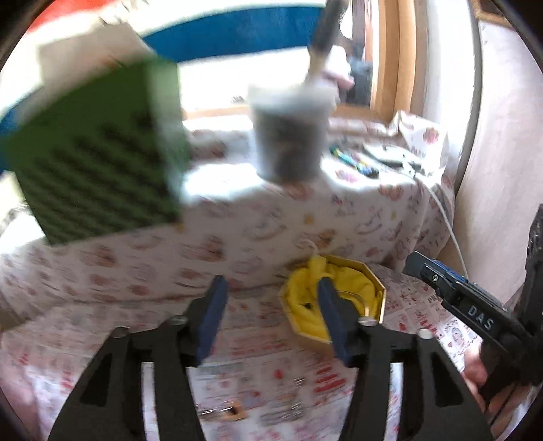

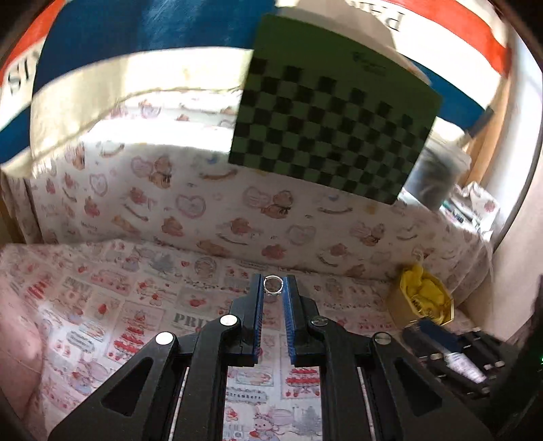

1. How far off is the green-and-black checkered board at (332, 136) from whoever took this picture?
151mm
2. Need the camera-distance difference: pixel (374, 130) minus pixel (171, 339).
79mm
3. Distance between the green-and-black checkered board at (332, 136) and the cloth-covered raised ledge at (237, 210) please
124mm
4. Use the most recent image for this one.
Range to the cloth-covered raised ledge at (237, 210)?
222mm
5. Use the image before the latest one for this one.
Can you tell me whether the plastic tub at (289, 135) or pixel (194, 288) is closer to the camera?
The plastic tub at (289, 135)
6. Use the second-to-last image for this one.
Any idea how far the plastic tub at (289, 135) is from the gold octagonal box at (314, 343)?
204mm
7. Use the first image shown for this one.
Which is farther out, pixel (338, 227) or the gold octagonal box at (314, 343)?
Pixel (338, 227)
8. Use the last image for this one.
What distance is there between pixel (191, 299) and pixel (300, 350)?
172mm
